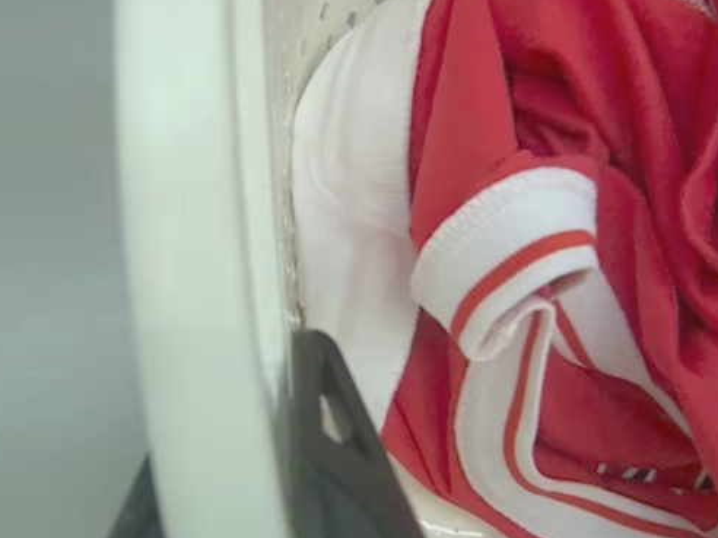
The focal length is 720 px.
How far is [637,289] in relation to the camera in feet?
0.565

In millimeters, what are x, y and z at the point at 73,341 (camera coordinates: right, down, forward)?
(-103, 26, 246)

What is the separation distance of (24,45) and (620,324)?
0.715ft

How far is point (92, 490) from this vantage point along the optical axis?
0.242 metres

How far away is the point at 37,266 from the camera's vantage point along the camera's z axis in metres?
0.245

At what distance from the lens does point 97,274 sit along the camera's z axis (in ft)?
0.818

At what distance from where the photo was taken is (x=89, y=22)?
255 mm

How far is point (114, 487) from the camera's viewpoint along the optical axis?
0.244 metres

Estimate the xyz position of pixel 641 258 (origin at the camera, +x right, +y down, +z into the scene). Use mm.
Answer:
(64, -2, 172)

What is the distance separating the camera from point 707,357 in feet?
0.561

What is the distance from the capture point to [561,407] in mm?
184

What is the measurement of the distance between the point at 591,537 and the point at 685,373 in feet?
0.159

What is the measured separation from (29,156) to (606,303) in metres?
0.196

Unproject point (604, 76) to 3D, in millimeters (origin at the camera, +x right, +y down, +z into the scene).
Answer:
(57, -45, 178)

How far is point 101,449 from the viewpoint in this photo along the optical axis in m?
0.245
